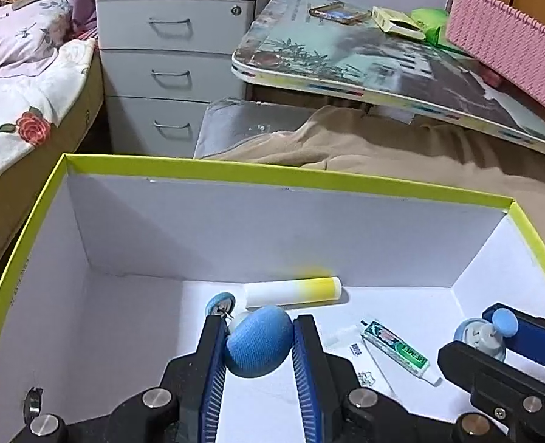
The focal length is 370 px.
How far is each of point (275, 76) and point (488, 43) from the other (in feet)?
1.116

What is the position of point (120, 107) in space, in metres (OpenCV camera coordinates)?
(-0.417, -0.316, 0.935)

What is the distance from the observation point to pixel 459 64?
51.9cm

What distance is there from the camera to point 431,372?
20.8 cm

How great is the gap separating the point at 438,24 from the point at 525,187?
352 millimetres

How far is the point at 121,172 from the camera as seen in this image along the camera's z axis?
17.4 centimetres

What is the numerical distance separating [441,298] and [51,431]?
0.890 ft

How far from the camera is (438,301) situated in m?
0.261

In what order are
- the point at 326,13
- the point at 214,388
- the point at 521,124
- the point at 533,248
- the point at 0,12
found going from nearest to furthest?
the point at 214,388 < the point at 533,248 < the point at 521,124 < the point at 326,13 < the point at 0,12

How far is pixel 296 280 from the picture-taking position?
0.779ft

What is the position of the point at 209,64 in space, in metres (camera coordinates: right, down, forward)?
(-0.151, -0.383, 0.839)

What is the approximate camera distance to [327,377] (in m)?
0.087

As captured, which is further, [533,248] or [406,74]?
[406,74]

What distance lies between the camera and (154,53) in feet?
2.694

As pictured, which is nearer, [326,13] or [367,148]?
[367,148]

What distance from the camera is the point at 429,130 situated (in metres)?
0.458

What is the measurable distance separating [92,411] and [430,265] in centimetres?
23.7

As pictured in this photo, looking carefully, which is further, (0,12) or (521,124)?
(0,12)

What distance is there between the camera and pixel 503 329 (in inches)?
4.64

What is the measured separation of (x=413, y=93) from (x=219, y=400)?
1.258ft

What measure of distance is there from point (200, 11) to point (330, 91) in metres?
0.556

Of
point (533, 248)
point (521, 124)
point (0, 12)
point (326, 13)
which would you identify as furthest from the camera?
point (0, 12)

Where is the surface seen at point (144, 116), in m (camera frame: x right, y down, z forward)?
(-0.351, -0.291, 0.955)
